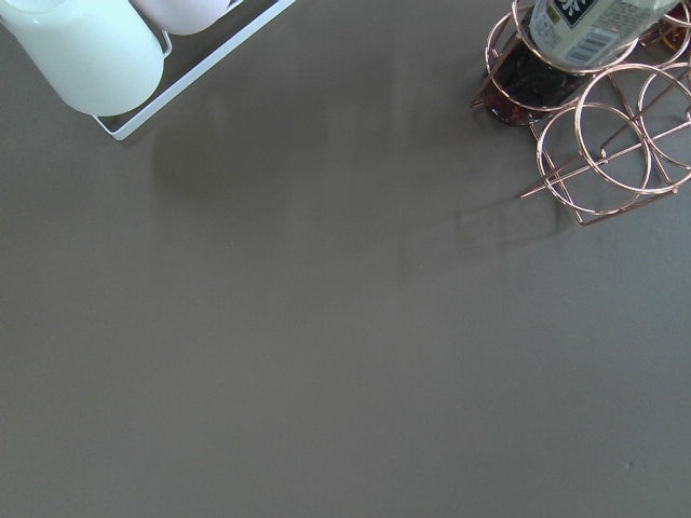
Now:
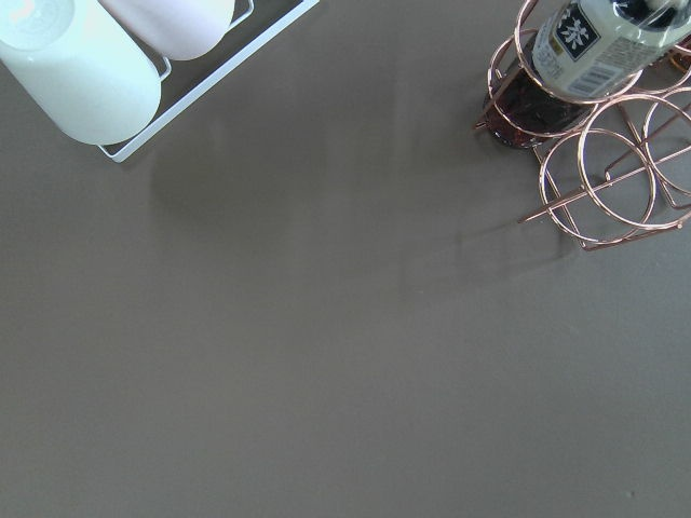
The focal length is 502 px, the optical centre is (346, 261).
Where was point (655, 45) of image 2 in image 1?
[650, 8]
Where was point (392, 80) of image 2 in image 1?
[390, 60]
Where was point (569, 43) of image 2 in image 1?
[566, 10]
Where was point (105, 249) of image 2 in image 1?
[106, 227]
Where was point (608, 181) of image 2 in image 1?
[603, 158]
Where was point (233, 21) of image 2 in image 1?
[232, 2]
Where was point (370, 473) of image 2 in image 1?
[372, 447]
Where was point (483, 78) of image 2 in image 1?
[479, 58]
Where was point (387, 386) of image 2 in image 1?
[388, 361]
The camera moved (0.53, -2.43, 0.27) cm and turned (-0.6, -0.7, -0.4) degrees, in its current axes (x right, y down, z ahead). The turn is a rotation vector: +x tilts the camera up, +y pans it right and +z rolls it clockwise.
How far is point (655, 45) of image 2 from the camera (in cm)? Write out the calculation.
Match in image 1: (650, 8)
Lens distortion: small
Without the rotation = (650, 8) rotated by (0.6, 0.7, 0.4) degrees = (662, 2)
Shift in y = 2 - 45 = -43 px
Pixels from centre = 2 - 261 = -259 px
Depth = (focal length * move down - pixels from centre * move ahead) / shift = (502 * (-2.43) - (-259) * 0.27) / (-43) = (-1219.86 - (-69.93)) / (-43) = -1149.93 / (-43) = 26.7 cm
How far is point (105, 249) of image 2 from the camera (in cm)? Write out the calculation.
Match in image 1: (106, 227)
Lens distortion: small
Without the rotation = (106, 227) rotated by (0.6, 0.7, 0.4) degrees = (114, 220)
Shift in y = 220 - 249 = -29 px
Pixels from centre = 220 - 261 = -41 px
Depth = (focal length * move down - pixels from centre * move ahead) / shift = (502 * (-2.43) - (-41) * 0.27) / (-29) = (-1219.86 - (-11.07)) / (-29) = -1208.79 / (-29) = 41.7 cm
